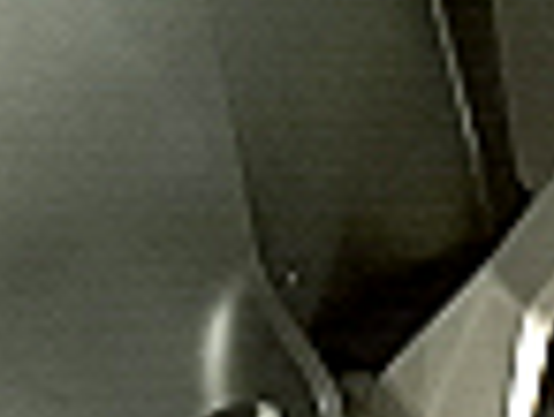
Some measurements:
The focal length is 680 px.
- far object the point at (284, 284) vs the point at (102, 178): point at (284, 284)
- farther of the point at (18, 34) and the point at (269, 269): point at (269, 269)
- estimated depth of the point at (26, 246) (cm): 26.6
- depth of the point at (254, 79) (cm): 35.4
